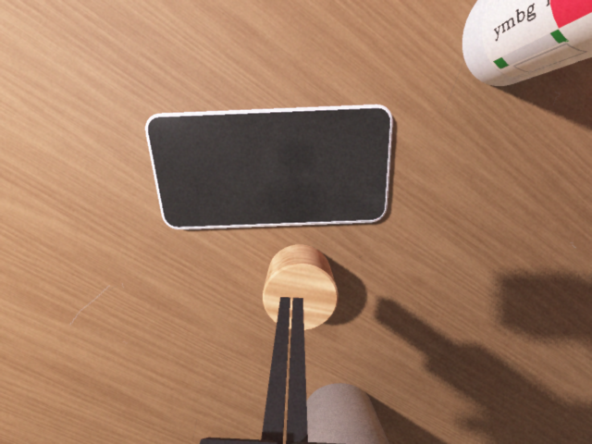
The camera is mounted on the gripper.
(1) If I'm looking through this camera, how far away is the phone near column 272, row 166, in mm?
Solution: 147 millimeters.
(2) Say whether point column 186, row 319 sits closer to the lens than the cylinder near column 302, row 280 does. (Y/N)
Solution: N.
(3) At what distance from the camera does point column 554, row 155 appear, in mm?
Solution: 154 millimeters.
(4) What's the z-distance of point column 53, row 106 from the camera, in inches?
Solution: 5.7 inches.
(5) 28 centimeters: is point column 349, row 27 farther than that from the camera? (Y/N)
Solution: N.
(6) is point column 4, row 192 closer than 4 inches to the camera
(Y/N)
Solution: N.
